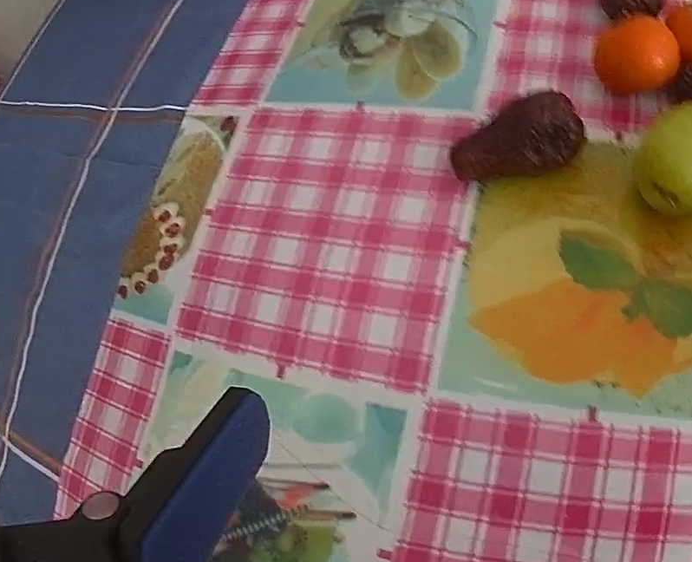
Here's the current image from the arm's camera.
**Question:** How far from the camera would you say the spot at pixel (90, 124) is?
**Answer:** Approx. 324 millimeters

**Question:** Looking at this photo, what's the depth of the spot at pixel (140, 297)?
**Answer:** Approx. 256 millimeters

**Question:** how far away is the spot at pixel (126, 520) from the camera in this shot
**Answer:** Approx. 73 millimeters

